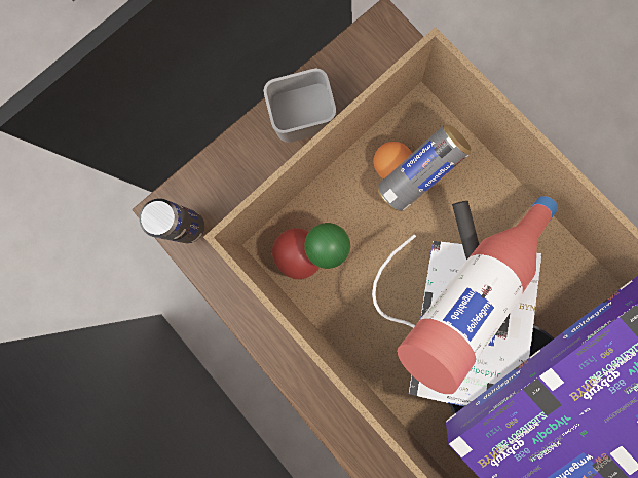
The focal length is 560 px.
- Say the depth of pixel [635, 152]. I need it in centimeters. Leave out the unit.
= 171.7
- I need to know: is the ball seen at [327, 245] over 100cm from the camera?
= no
- As seen in the photo, which lies farther from the camera: the bottle seen at [475, 304] or the can seen at [171, 222]?
= can
- Find the difference in distance from the camera, pixel [436, 188] versus pixel [500, 356]. I need it in centimeters. Leave out the unit.
= 15.4
- From where this photo was taken, how far away is pixel [144, 75], in centimeters? Leave out the unit.
= 79.9
